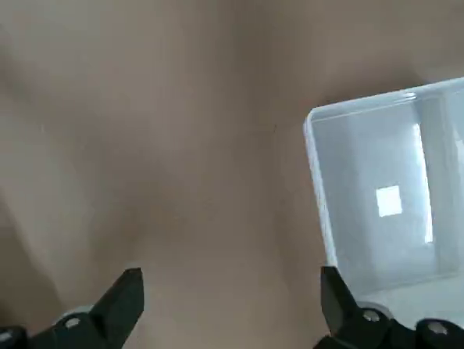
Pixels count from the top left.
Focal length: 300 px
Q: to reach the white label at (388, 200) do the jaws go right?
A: yes
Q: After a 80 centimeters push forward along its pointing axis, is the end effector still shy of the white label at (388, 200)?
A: no
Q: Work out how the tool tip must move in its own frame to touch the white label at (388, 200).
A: right: 22.5 centimeters / down: 4.3 centimeters / forward: 31.8 centimeters
